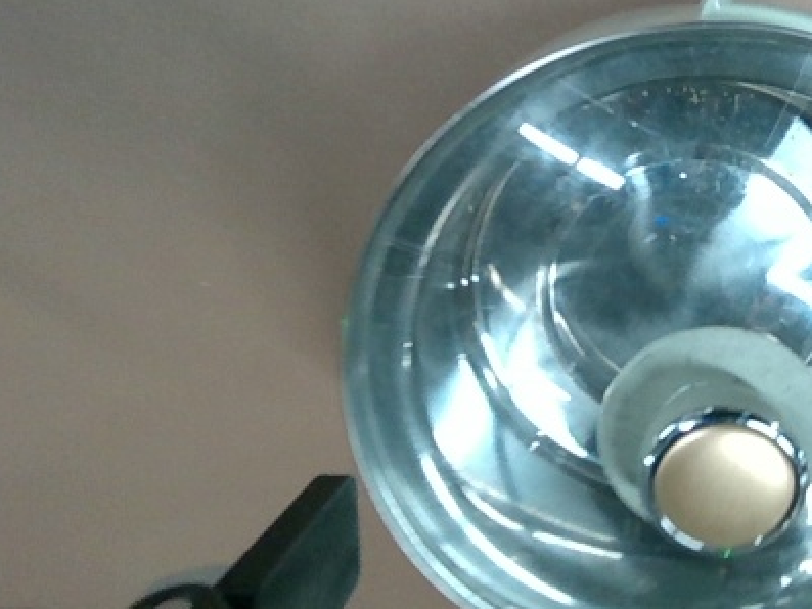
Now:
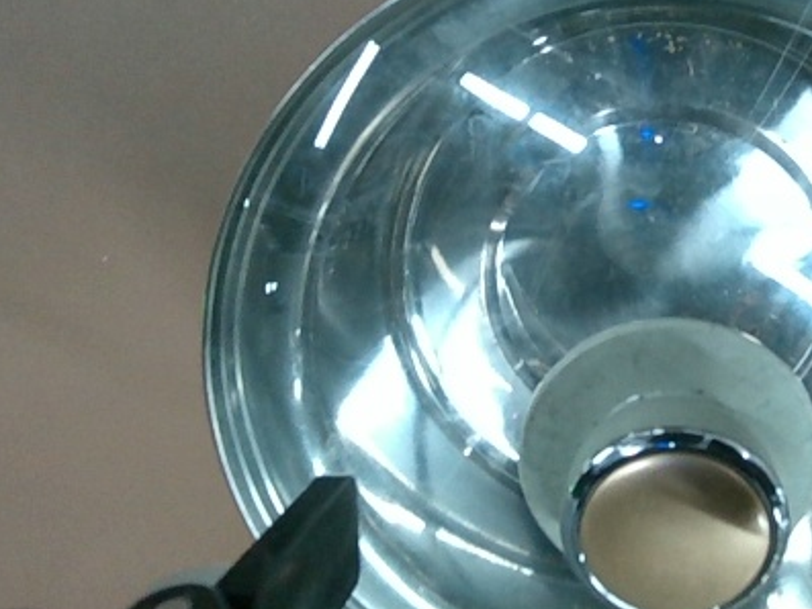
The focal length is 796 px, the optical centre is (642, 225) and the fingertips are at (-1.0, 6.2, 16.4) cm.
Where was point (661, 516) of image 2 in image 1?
[713, 473]
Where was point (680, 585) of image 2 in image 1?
[728, 523]
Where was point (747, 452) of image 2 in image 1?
[776, 424]
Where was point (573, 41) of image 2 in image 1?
[614, 96]
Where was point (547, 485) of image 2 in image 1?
[622, 456]
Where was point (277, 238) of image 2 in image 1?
[392, 269]
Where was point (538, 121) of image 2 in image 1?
[584, 164]
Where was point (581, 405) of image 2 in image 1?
[647, 393]
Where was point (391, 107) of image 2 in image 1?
[476, 165]
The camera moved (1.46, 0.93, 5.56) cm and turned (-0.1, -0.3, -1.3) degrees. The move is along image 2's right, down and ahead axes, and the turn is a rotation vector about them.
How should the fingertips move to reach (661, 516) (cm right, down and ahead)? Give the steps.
In image 1: (713, 473)
Lens distortion: small
Without the rotation = (713, 473) rotated by (0.1, 0.3, 1.3) degrees = (712, 473)
Parallax in x = 712 - 661 = 51 px
Pixels from centre = 712 - 642 = 70 px
Depth = (focal length · move right - pixels from centre · move ahead) / parallax = (796 · 1.46 - 70 · 5.56) / 51 = (1162.16 - 389.2) / 51 = 772.96 / 51 = 15.2 cm
Right of the camera = (x - centre x) · depth / focal length = (661 - 642) · 15.2 / 796 = 0.4 cm
Down from the camera = (y - centre y) · depth / focal length = (516 - 225) · 15.2 / 796 = 5.6 cm
Offset = (right, down, depth) - fingertips = (0.4, 5.6, 15.2) - (-1.0, 6.2, 16.4) = (1.4, -0.6, -1.2) cm
If I closed now, would that point be between the fingertips? yes
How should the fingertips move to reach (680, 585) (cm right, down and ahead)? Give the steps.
In image 1: (728, 523)
Lens distortion: small
Without the rotation = (728, 523) rotated by (0.1, 0.3, 1.3) degrees = (725, 524)
Parallax in y = 524 - 585 = -61 px
Pixels from centre = 524 - 225 = 299 px
Depth = (focal length · move down - pixels from centre · move ahead) / parallax = (796 · 0.93 - 299 · 5.56) / (-61) = (740.28 - 1662.44) / (-61) = -922.16 / (-61) = 15.1 cm
Right of the camera = (x - centre x) · depth / focal length = (680 - 642) · 15.1 / 796 = 0.7 cm
Down from the camera = (y - centre y) · depth / focal length = (585 - 225) · 15.1 / 796 = 6.8 cm
Offset = (right, down, depth) - fingertips = (0.7, 6.8, 15.1) - (-1.0, 6.2, 16.4) = (1.7, 0.6, -1.3) cm
If I closed now, would that point be between the fingertips? yes
